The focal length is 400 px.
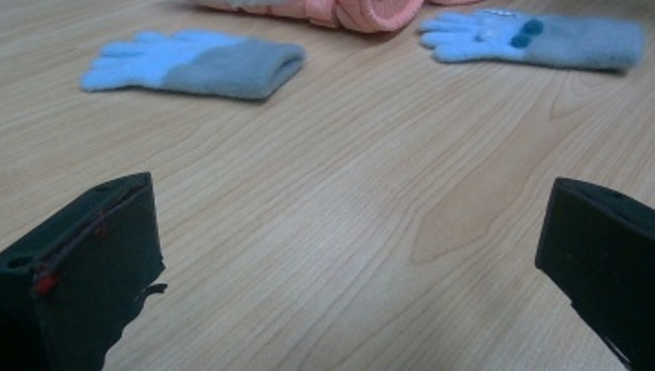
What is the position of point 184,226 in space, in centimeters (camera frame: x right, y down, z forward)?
(-5.8, 1.6, 15.7)

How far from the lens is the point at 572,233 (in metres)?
0.083

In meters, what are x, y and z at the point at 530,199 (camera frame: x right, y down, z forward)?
(0.085, 0.006, 0.170)

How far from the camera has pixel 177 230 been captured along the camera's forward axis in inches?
6.10

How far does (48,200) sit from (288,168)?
0.348ft

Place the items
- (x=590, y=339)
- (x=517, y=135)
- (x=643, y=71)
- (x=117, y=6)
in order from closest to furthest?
(x=590, y=339) < (x=517, y=135) < (x=643, y=71) < (x=117, y=6)

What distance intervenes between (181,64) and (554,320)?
22.5 centimetres

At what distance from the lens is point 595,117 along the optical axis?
21.2 centimetres

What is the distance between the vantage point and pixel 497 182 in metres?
0.177

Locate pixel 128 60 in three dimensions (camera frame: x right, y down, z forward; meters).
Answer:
(-0.127, -0.080, 0.243)

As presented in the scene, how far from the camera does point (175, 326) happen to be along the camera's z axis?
0.415ft

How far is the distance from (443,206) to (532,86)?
0.390 feet

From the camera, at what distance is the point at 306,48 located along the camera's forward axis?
0.272 metres

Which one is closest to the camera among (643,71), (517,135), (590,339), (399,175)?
(590,339)

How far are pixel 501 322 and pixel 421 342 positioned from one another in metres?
0.028

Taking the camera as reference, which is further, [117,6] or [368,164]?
[117,6]

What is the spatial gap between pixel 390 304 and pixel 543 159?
110mm

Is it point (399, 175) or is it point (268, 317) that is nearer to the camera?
point (268, 317)

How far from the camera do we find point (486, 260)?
0.147m

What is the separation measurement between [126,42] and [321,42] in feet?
0.440

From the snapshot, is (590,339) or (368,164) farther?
(368,164)

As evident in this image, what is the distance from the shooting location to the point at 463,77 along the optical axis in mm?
242

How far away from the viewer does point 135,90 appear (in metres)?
0.233
